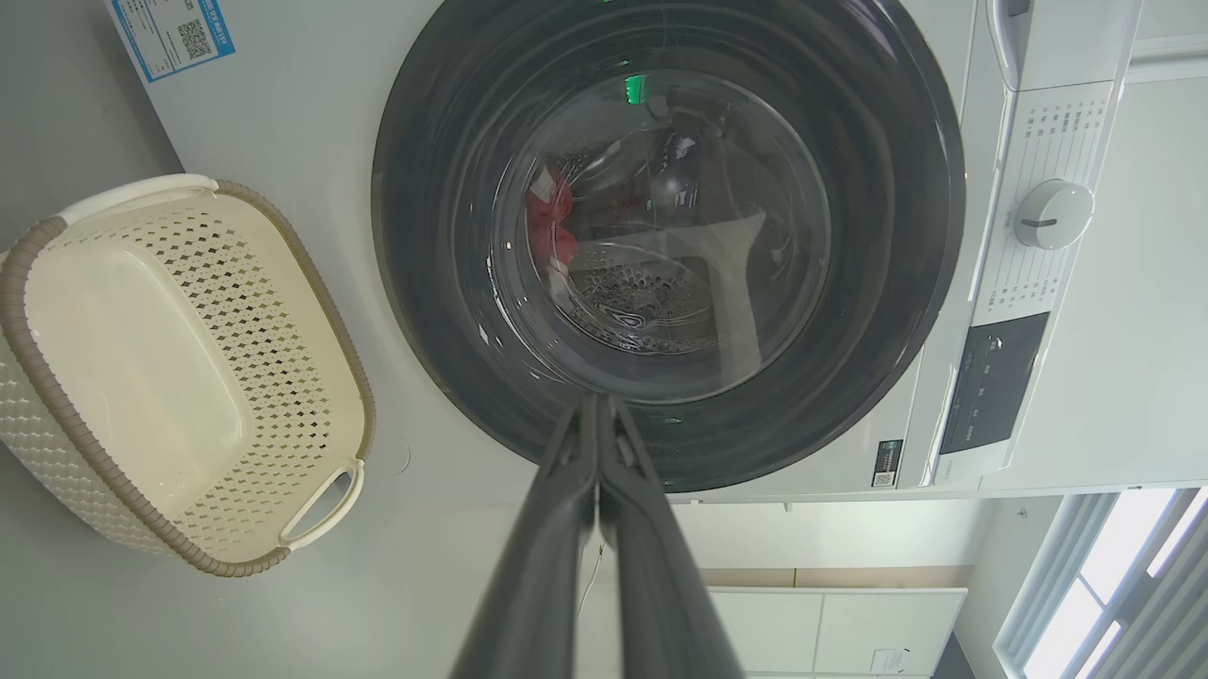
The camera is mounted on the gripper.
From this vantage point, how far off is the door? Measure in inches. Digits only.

17.3

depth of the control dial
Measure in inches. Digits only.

12.6

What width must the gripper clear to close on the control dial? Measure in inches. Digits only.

1.9

